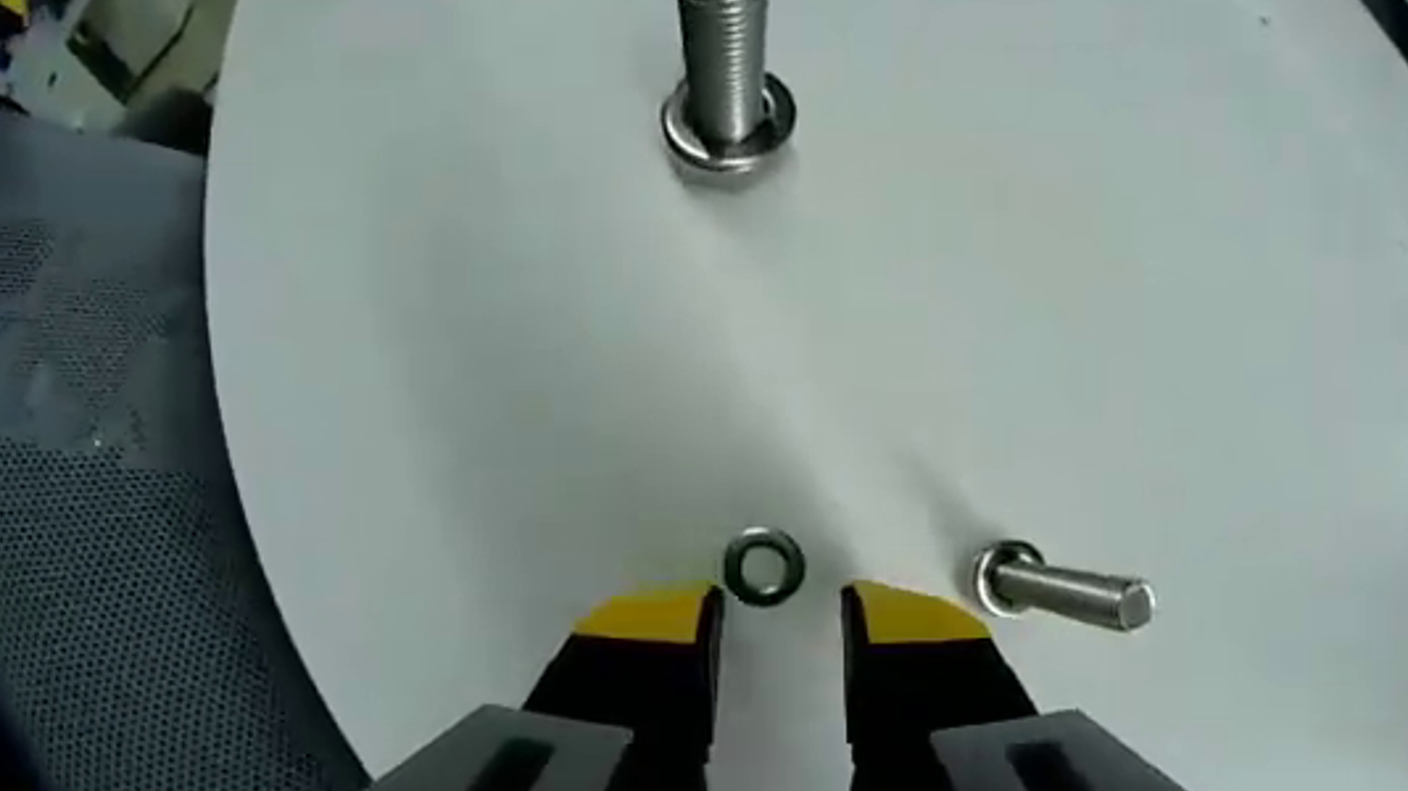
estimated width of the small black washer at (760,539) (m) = 0.02
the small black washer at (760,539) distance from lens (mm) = 126
